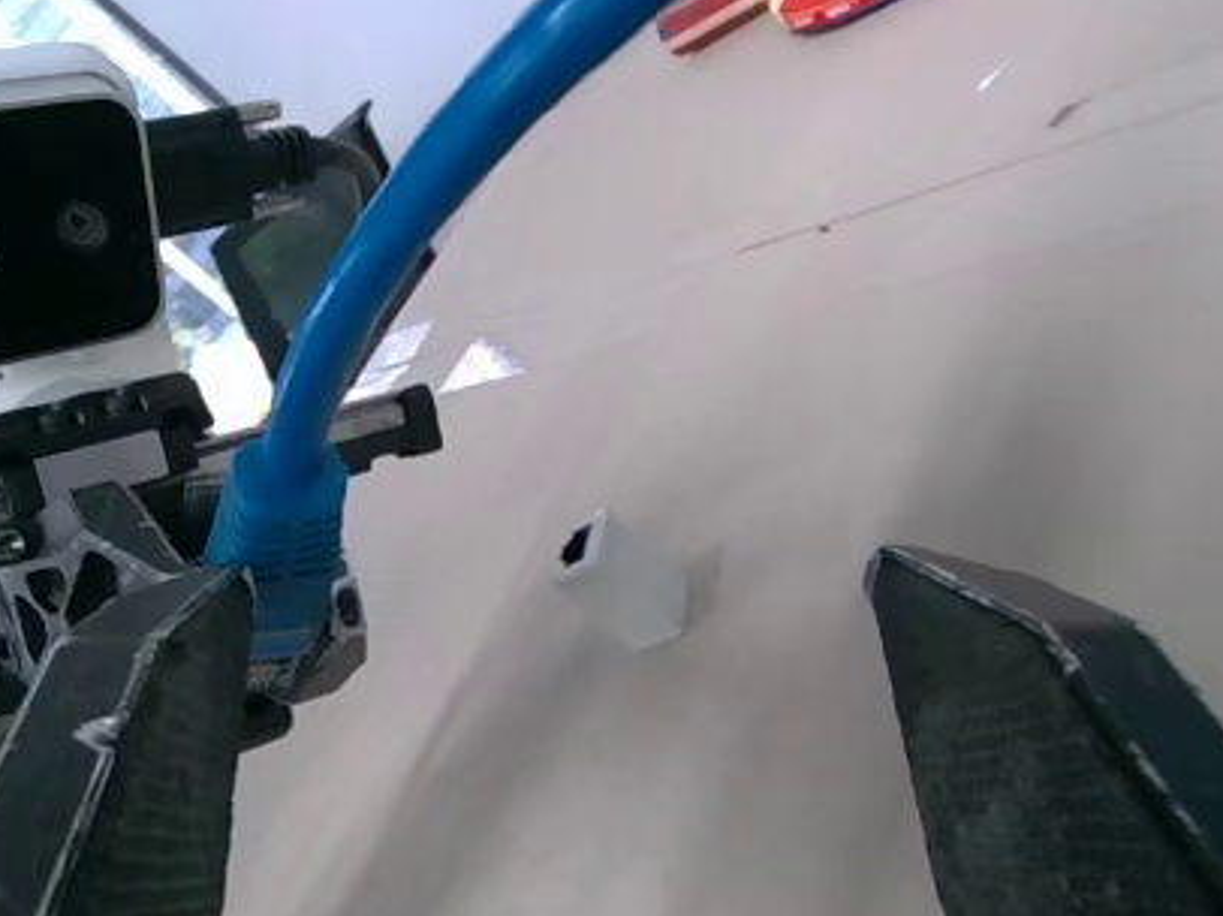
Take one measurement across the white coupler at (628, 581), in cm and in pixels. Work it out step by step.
True size: about 2.6 cm
Endpoints: (595, 626), (656, 544)
Size in the image = sqrt((656 - 595)^2 + (626 - 544)^2) = 102 px
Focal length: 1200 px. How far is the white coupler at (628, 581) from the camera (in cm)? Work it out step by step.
Distance = focal length * true size / size in the image = 1200 * 2.6 / 102 = 30.6 cm
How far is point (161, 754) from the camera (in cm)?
7.4
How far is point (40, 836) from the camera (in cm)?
6.2
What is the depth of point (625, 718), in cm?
29.3
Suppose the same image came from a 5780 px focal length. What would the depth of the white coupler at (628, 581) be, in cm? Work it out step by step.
Distance = focal length * true size / size in the image = 5780 * 2.6 / 102 = 147.3 cm
